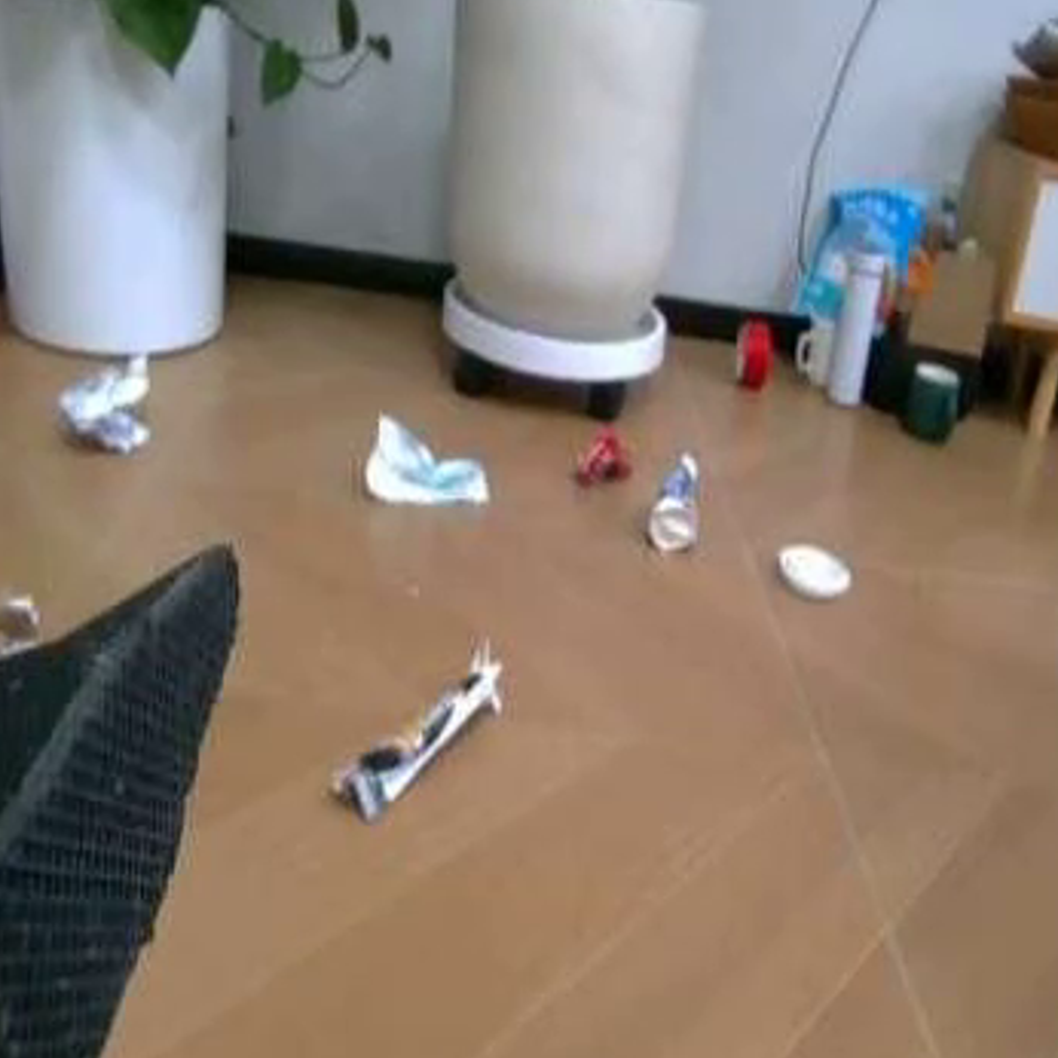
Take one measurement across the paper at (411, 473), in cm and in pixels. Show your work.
Physical size ≈ 14.6 cm
Opposite edges: (372, 453), (473, 504)
Size in pixels = √((473 − 372)² + (504 − 453)²) = 113 px
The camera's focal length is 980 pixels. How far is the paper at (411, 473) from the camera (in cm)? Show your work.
Depth = focal length × physical size ÷ size in pixels = 980 × 14.6 ÷ 113 = 126.6 cm
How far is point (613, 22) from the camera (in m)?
1.432
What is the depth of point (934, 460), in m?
1.721
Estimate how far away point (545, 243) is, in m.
1.525
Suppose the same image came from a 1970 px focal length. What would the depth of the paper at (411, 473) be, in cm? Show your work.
Depth = focal length × physical size ÷ size in pixels = 1970 × 14.6 ÷ 113 = 254.5 cm
